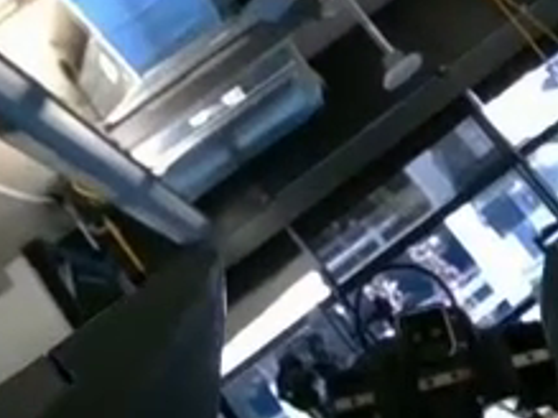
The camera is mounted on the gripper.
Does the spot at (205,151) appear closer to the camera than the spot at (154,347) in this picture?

no

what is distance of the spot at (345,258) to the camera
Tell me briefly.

The z-distance from the camera to the spot at (345,258) is 4.14 meters.

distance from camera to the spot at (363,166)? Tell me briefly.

The distance from the camera to the spot at (363,166) is 4.21 meters.

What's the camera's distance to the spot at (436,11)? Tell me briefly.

Along the camera's viewing axis, the spot at (436,11) is 4.32 meters out.

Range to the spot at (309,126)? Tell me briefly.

The camera sees the spot at (309,126) at a depth of 4.29 meters.

